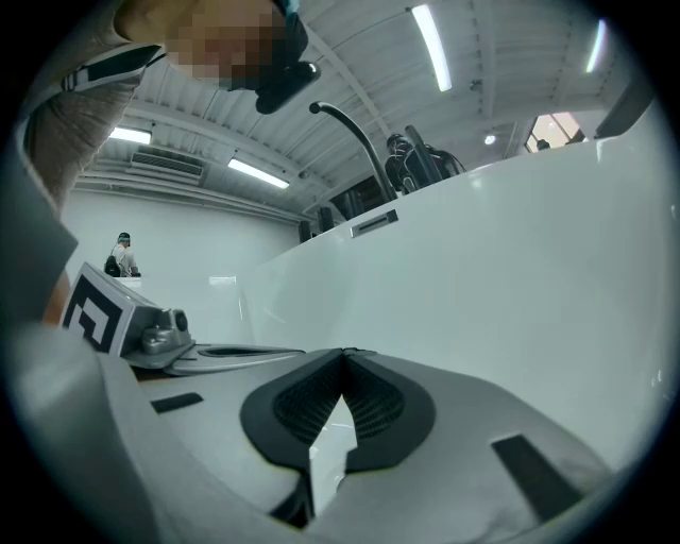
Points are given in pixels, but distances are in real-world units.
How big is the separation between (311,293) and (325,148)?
3072 mm

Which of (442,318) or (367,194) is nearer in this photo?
(442,318)

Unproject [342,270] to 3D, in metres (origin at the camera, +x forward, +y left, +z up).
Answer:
(0.369, -0.004, -0.007)

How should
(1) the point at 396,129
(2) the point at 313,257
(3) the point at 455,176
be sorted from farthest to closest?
(1) the point at 396,129
(2) the point at 313,257
(3) the point at 455,176

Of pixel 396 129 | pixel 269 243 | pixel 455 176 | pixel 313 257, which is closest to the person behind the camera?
pixel 455 176

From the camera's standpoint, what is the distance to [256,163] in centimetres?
244.4

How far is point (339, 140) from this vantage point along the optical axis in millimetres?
2385

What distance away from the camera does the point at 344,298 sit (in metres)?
0.361

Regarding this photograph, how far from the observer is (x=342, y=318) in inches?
14.18

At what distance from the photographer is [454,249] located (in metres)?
0.234

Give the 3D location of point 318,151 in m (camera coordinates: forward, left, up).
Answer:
(2.547, 0.414, 2.138)

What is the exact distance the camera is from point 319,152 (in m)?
2.584

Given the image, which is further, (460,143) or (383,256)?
(460,143)

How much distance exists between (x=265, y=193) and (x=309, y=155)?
146.4 cm

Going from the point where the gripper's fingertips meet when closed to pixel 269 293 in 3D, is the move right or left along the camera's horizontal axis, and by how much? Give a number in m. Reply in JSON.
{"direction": "left", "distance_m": 0.260}

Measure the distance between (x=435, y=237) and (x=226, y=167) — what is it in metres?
3.446

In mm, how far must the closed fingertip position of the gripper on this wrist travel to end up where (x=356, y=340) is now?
254

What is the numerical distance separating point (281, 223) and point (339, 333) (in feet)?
14.342

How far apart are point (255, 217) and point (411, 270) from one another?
13.709 ft

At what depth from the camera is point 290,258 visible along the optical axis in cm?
49.7

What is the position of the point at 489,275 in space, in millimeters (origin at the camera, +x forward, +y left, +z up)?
(197, -233, -13)

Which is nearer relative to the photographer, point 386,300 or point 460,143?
point 386,300

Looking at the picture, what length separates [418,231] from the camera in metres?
0.272

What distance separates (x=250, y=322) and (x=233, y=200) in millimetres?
3197

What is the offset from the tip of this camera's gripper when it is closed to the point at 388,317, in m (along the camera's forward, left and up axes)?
(0.189, -0.099, -0.043)

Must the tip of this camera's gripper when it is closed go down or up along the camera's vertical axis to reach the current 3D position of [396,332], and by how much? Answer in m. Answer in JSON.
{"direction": "down", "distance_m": 0.070}

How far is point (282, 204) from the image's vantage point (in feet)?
12.980
